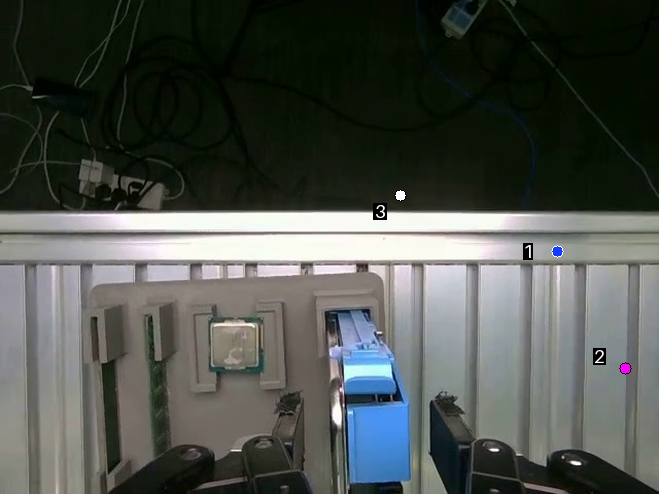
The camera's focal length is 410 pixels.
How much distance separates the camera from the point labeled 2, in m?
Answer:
0.292 m.
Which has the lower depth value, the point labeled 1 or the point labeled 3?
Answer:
The point labeled 1.
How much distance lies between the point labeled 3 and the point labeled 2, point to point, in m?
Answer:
0.817 m.
